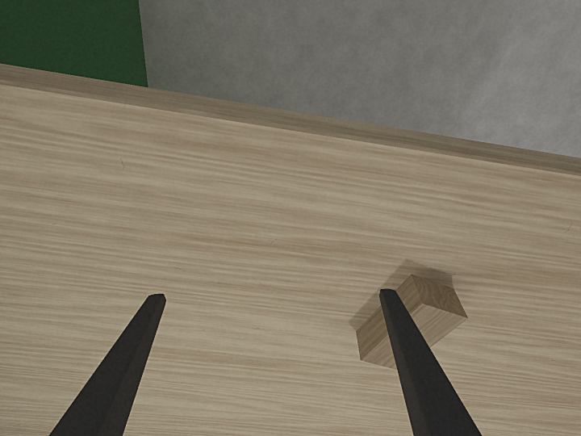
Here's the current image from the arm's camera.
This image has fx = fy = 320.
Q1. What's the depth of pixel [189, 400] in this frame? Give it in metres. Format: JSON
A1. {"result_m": 0.418}

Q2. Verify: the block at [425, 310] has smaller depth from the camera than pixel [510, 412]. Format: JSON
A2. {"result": true}

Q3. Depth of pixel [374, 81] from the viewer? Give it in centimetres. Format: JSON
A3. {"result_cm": 101.9}

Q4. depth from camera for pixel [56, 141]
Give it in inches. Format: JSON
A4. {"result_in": 7.9}

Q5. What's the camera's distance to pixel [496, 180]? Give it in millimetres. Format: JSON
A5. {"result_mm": 211}

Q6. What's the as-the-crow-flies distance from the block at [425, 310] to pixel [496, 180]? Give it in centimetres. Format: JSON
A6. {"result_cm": 10.7}

